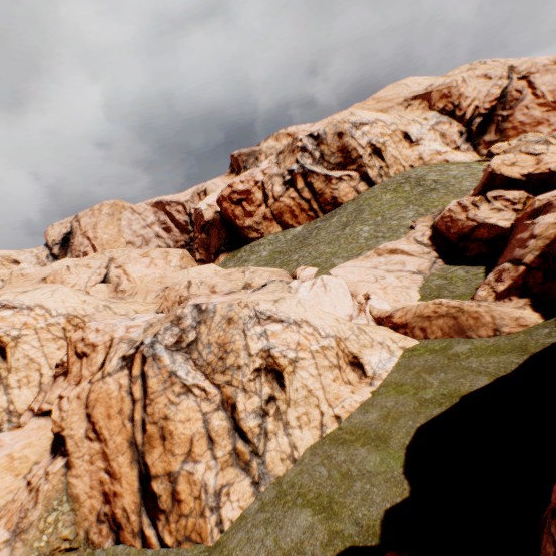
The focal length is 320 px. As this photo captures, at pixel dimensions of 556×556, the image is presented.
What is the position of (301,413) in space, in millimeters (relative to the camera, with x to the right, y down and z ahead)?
(965, 5763, 13441)

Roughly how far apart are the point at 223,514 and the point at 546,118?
75.3m

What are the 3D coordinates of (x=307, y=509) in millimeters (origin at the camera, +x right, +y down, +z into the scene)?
(949, 7637, 10292)

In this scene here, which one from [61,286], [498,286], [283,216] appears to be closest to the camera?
[498,286]

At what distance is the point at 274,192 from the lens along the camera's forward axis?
53862mm

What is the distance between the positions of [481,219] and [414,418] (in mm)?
17647

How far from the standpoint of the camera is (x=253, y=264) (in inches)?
1829

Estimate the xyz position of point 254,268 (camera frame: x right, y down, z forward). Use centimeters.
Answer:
(-254, -93, 3463)

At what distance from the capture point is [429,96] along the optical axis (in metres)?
61.8

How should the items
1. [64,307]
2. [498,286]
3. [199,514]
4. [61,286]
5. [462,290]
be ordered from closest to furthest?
[199,514] < [498,286] < [462,290] < [64,307] < [61,286]

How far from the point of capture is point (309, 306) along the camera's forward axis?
56.9ft

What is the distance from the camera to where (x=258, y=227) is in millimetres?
55020

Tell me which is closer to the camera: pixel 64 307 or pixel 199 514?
pixel 199 514

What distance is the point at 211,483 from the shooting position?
37.8 ft

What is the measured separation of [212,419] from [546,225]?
19.2 metres

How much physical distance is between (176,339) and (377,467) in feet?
32.1

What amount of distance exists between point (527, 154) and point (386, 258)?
12842mm

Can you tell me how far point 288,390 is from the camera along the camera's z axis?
533 inches

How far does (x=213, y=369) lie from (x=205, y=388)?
3.45ft

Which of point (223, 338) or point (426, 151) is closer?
point (223, 338)

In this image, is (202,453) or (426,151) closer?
(202,453)

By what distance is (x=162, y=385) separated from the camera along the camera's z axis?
13220mm

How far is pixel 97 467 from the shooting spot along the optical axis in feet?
44.3
